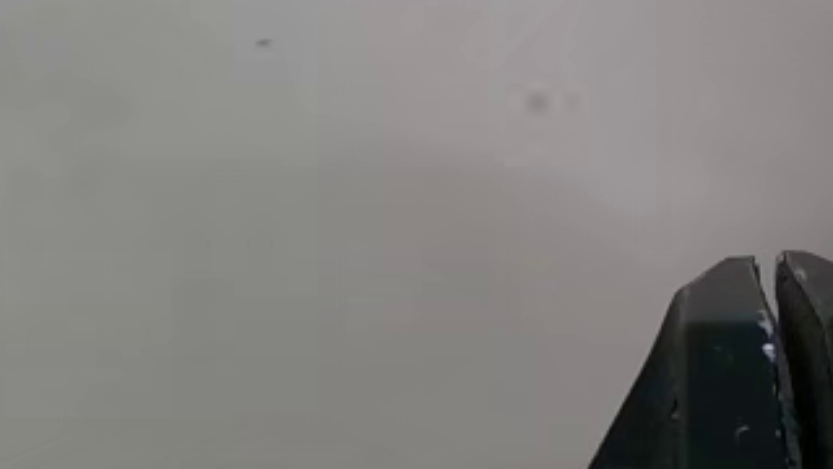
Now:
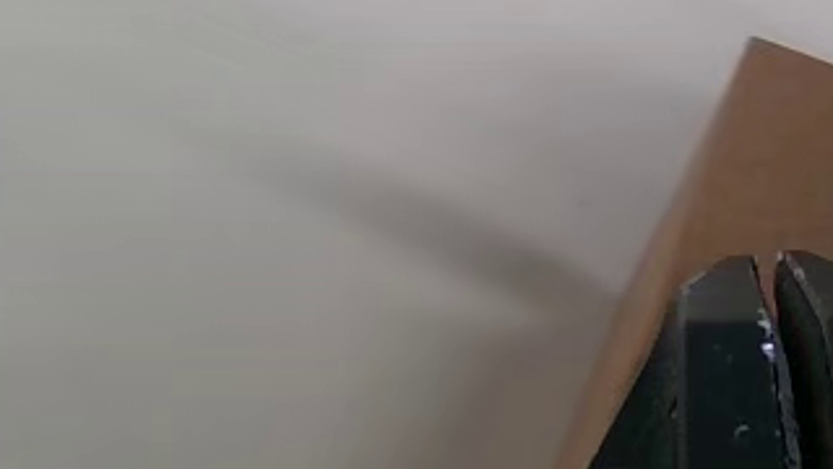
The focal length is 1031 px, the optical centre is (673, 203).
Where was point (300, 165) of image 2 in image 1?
[805, 93]
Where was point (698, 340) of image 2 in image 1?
on the gripper
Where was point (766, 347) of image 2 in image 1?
on the gripper
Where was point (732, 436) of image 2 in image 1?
on the gripper
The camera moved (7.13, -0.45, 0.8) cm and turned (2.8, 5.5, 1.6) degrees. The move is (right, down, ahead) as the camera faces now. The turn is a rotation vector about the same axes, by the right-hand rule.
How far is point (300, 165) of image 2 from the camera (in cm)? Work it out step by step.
Match in image 1: (805, 93)
Lens distortion: small
Corrected for the turn = (805, 93) rotated by (-2.8, -5.5, -1.6) degrees = (703, 142)
Disparity in x = 703 - 300 = 403 px
Pixels from centre = 703 - 673 = 30 px
Depth = (focal length × move right - pixels from centre × move ahead) / disparity = (1031 × 7.13 - 30 × 0.8) / 403 = (7351.03 - 24) / 403 = 7327.03 / 403 = 18.2 cm
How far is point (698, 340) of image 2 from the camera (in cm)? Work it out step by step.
Match in image 1: it moves with the camera, so can't triangulate
Depth by eye ≈ 7.3 cm
